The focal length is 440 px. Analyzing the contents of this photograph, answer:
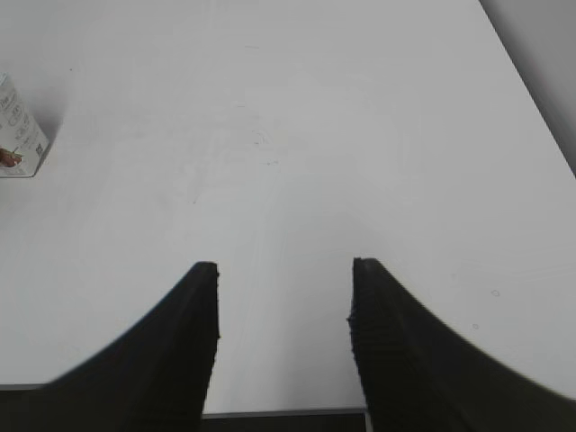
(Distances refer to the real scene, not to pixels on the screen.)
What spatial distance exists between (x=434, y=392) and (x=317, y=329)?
0.980 ft

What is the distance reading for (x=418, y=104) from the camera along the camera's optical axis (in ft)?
1.663

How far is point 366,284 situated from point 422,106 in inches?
17.43

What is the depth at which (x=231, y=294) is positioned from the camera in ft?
1.215

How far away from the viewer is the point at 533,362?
1.111 feet

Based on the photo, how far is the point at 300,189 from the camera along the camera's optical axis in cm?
43.5

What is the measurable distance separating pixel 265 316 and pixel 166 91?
0.993ft

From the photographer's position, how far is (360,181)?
0.441 metres

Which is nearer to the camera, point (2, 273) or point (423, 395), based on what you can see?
point (423, 395)

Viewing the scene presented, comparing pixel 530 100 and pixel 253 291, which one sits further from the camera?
pixel 530 100

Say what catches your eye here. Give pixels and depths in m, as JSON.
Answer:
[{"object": "bottle", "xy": [18, 135], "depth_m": 0.422}]

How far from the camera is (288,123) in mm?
490

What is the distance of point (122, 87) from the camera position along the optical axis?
1.725 feet

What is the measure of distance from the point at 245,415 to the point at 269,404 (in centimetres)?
1.9

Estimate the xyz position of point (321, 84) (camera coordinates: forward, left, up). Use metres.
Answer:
(0.529, -0.038, 0.138)

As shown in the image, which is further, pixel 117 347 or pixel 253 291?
pixel 253 291

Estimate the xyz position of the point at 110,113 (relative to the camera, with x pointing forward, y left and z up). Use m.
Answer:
(0.500, 0.203, 0.097)

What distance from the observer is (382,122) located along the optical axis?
1.606ft
